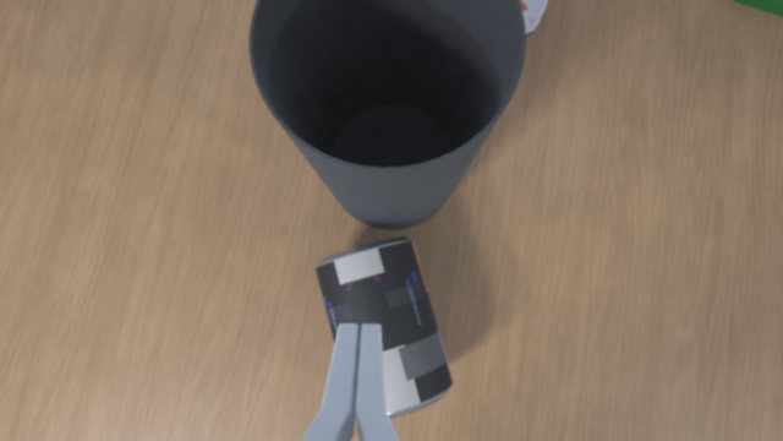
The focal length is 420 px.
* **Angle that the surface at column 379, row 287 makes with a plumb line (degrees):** 81°
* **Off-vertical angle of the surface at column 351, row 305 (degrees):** 66°
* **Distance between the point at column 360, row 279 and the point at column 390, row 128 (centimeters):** 15 cm
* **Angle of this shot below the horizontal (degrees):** 82°
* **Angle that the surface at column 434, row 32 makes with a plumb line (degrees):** 0°
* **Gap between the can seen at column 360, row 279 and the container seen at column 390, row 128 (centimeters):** 1 cm
